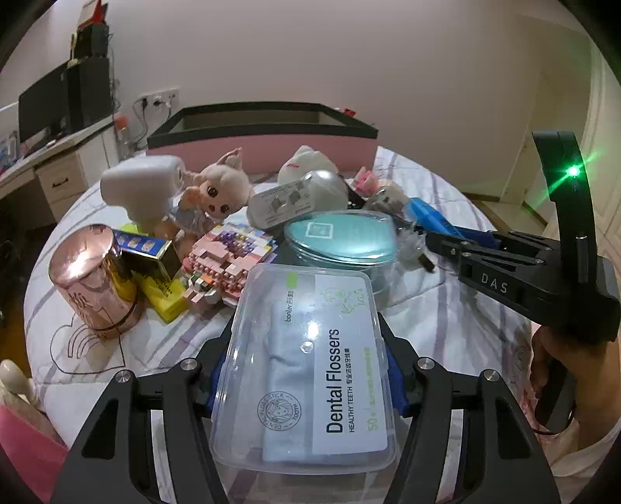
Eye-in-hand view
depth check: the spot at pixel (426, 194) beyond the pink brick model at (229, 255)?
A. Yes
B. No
A. Yes
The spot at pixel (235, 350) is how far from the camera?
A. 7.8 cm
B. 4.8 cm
A. 7.8 cm
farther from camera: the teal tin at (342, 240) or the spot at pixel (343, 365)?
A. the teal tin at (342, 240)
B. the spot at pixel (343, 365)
A. the teal tin at (342, 240)
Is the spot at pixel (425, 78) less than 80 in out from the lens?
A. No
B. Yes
B. Yes
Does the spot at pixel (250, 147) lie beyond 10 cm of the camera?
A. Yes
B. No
A. Yes
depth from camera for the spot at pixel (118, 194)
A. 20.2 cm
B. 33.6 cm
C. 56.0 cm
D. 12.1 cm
D. 12.1 cm
